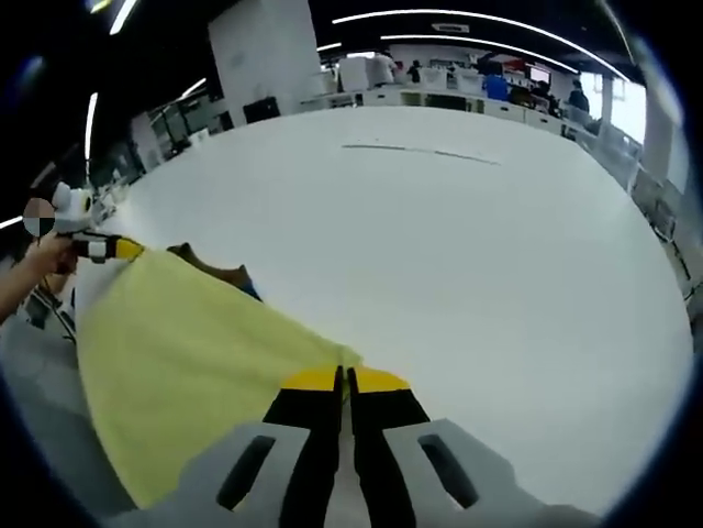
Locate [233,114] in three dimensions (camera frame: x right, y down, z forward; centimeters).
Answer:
(-159.0, -209.4, 248.2)

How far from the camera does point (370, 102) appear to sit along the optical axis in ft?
6.10

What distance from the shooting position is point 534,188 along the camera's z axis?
0.768ft

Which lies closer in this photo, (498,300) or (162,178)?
(498,300)

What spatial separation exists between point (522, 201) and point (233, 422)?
1.124 ft

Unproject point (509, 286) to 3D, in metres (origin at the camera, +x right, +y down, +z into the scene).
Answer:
(0.121, 0.016, 0.142)

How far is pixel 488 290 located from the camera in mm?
144

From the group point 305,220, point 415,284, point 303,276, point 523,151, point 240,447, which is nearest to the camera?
point 240,447

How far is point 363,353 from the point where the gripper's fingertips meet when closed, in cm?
0.4

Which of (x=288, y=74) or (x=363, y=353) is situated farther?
(x=288, y=74)

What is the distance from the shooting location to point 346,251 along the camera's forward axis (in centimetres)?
19.4

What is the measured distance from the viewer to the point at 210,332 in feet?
0.48

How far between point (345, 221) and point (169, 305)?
19.2cm

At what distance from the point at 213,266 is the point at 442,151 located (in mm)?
380

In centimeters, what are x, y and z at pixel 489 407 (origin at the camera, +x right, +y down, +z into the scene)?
(7.7, 7.7, 9.0)

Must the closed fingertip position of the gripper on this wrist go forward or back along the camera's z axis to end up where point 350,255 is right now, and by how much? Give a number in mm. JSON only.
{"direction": "forward", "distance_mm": 62}

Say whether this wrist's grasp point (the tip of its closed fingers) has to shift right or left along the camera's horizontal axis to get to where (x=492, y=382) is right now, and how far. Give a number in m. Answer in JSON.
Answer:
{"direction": "right", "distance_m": 0.071}

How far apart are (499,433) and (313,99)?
278.4cm

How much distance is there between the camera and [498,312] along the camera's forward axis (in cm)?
13.0

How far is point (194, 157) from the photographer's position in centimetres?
75.3

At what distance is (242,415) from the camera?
10.4 centimetres

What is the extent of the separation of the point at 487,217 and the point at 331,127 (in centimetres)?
53.8

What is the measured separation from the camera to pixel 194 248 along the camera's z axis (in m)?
0.24

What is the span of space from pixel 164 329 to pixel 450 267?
9.59 inches

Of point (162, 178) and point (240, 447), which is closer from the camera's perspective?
point (240, 447)

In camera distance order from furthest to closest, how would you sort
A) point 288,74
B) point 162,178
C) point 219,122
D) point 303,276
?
1. point 219,122
2. point 288,74
3. point 162,178
4. point 303,276

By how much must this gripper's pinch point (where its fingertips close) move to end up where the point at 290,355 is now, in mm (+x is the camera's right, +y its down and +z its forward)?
(-46, 0, 4)
